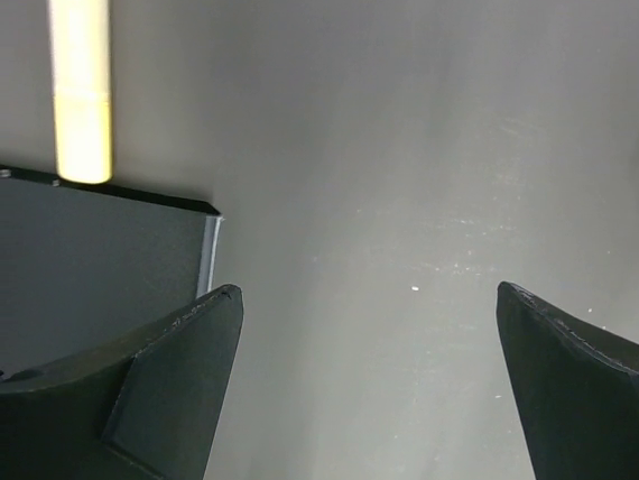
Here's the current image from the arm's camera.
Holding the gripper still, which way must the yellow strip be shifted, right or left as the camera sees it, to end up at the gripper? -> right
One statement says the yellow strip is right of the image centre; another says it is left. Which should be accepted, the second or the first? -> the second
